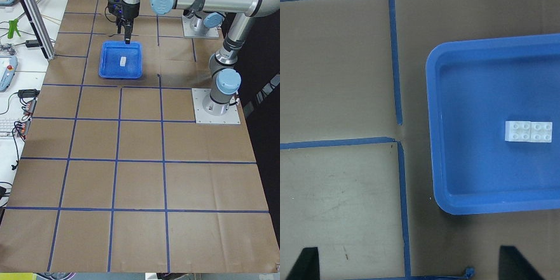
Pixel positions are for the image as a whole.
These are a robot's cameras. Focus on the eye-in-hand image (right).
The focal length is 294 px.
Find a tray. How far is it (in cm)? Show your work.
Position in the image: (488, 180)
Edges: (506, 37), (517, 211)
Apparent size = √((517 − 506)² + (211 − 37)²) = 174 px
Physical size ≈ 26.6 cm
Distance from the camera = focal length × physical size ÷ apparent size = 294 × 26.6 ÷ 174 = 44.9 cm
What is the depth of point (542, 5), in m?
0.468
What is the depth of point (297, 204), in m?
0.502
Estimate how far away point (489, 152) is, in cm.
48.5
